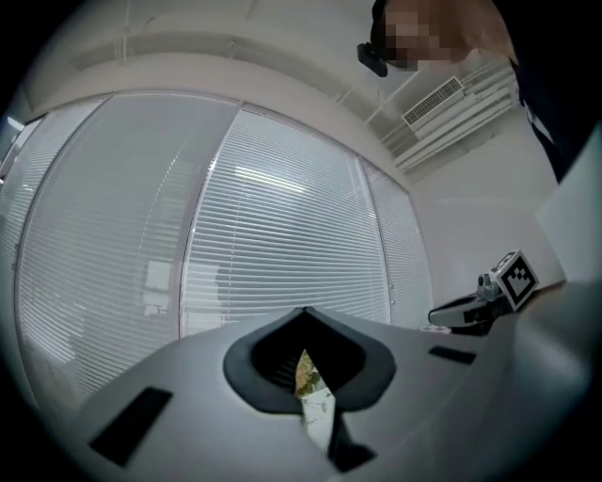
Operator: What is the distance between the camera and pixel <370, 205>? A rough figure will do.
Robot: 37 inches.
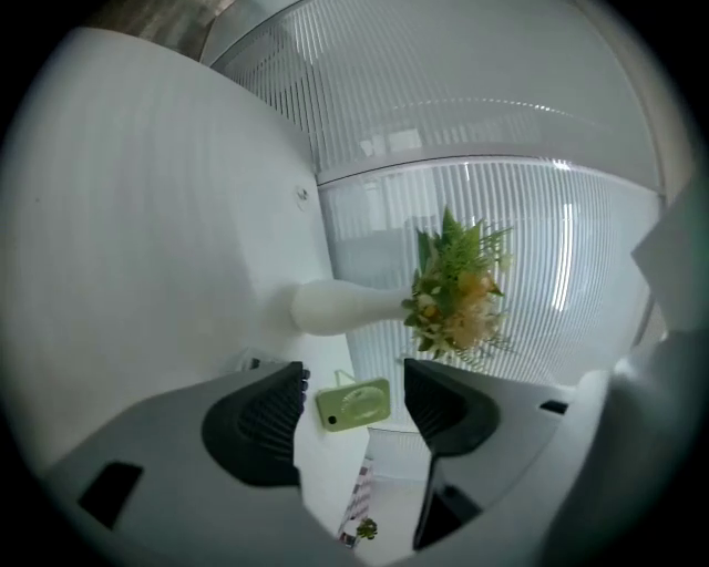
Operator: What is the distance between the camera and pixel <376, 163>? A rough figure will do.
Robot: 13 inches.
